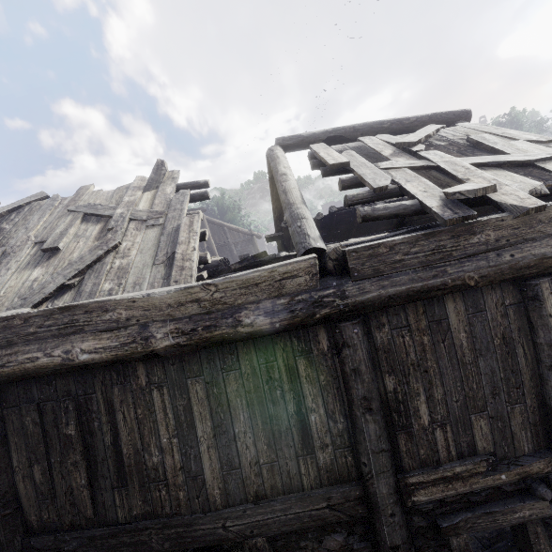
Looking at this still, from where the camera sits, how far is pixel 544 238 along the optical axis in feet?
12.4

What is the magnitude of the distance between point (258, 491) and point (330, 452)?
1.06 metres

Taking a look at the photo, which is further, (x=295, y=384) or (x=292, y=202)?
(x=292, y=202)

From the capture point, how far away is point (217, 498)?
12.5 ft

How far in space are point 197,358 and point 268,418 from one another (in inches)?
46.3

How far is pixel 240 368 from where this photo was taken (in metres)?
3.82

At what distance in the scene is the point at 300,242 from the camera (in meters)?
4.42

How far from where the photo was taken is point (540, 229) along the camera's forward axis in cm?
377

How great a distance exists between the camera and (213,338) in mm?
3707

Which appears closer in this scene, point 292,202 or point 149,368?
point 149,368

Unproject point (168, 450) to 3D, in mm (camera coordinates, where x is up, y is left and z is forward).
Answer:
(-2239, 1387, 3813)

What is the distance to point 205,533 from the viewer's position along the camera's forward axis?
12.4ft

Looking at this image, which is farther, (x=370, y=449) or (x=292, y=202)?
(x=292, y=202)

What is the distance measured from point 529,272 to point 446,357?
1411 millimetres

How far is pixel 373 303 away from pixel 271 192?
21.9 ft

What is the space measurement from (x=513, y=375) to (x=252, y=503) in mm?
3656

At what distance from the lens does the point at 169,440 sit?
12.5 ft

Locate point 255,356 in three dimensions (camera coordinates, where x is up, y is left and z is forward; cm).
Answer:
(-102, 26, 382)

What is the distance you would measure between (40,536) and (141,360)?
2615mm

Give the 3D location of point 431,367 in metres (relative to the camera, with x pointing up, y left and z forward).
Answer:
(-1.14, -1.93, 3.80)

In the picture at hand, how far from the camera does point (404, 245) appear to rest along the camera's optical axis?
375 centimetres
